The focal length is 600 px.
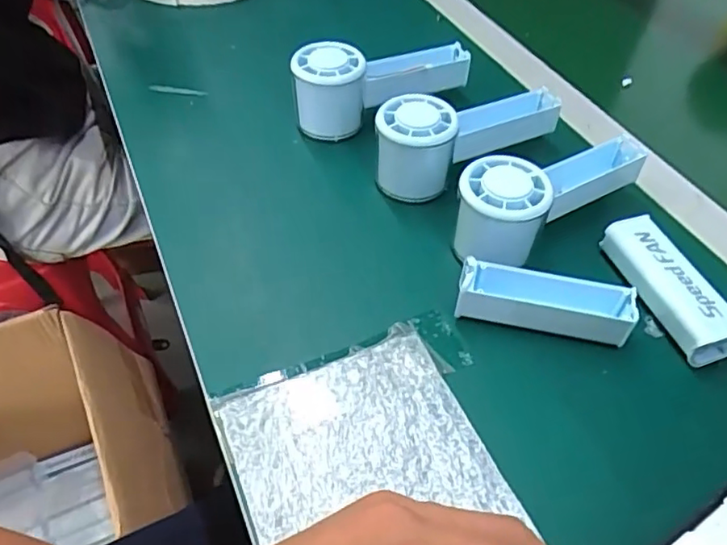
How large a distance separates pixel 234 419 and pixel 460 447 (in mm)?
121

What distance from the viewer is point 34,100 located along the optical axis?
2.268ft

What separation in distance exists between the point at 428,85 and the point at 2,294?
631 mm

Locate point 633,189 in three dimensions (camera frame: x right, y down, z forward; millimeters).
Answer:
(201, -61, 442)

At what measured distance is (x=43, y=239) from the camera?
28.53 inches

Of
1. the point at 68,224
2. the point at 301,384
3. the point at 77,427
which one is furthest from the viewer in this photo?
the point at 77,427

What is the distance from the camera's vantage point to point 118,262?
126.1 centimetres

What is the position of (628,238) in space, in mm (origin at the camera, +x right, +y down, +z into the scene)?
(175, -23, 392)

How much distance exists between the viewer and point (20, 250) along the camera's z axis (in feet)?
2.402

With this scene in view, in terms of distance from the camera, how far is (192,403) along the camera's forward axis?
113.5 centimetres

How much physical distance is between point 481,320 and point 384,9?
502mm

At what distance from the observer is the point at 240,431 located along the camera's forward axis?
32.0cm

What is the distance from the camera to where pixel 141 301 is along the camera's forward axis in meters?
1.291

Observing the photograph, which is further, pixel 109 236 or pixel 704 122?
pixel 704 122

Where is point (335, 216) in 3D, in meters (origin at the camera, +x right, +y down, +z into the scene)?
(-0.029, -0.058, 0.625)

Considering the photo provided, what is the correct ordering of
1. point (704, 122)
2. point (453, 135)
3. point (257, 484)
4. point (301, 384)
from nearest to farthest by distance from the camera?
point (257, 484) → point (301, 384) → point (453, 135) → point (704, 122)

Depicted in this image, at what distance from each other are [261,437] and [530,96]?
1.075 feet

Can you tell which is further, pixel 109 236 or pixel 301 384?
pixel 109 236

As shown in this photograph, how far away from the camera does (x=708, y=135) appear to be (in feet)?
5.011

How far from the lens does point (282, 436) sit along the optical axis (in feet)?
1.040

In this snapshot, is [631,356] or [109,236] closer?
[631,356]

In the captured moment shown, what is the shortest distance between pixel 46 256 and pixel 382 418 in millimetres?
607

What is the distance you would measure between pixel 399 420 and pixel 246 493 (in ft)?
0.287
